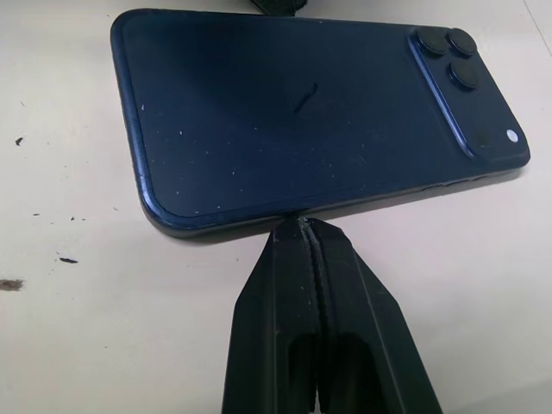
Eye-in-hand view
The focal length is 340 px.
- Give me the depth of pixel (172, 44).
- 10.0 cm.
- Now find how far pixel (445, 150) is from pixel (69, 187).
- 12.3 cm.
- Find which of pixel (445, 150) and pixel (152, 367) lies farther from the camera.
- Pixel (445, 150).
